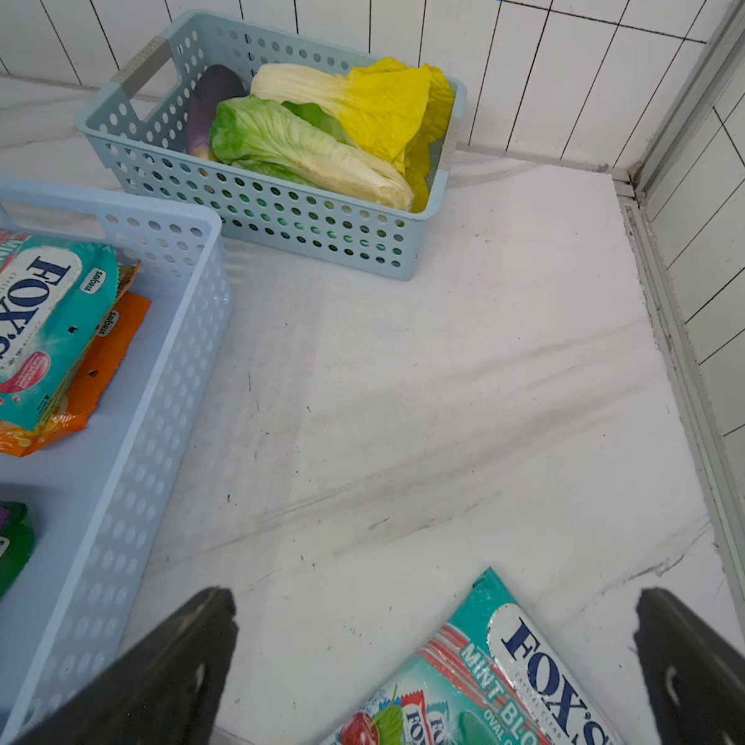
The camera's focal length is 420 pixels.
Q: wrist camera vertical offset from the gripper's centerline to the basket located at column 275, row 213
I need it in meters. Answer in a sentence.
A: Looking through the wrist camera, the vertical separation between the gripper's forward line and the basket located at column 275, row 213 is 0.042 m up.
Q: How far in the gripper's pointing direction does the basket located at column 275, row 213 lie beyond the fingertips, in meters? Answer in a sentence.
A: The forward distance from the fingertips along the tool axis to the basket located at column 275, row 213 is 0.318 m.
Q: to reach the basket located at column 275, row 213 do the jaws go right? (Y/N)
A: N
